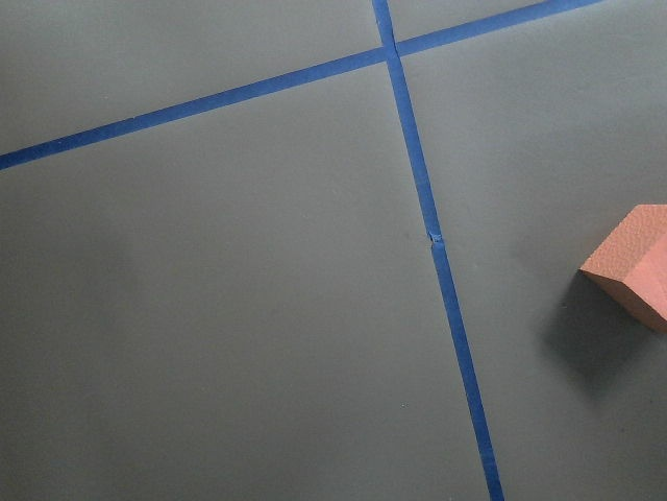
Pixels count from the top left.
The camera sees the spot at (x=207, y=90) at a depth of 346 millimeters.
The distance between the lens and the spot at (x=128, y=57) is 347 millimeters.
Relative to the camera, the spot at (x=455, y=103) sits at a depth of 337 millimeters.
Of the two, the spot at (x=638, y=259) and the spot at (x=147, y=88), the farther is the spot at (x=147, y=88).
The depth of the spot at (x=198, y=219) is 355 millimeters.
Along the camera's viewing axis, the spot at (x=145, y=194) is 356 millimeters out.
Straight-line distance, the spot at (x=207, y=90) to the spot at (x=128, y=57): 62 millimeters.
